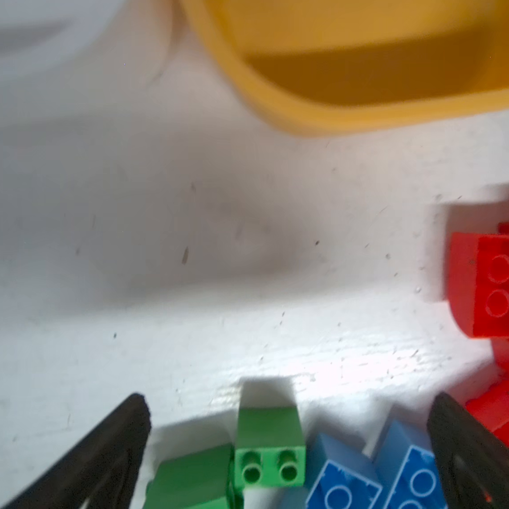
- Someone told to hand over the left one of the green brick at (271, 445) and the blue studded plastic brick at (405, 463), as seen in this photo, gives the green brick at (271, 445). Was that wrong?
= no
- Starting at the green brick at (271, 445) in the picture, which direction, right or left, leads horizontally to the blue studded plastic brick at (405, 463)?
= right
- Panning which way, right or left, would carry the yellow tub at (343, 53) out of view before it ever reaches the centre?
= left
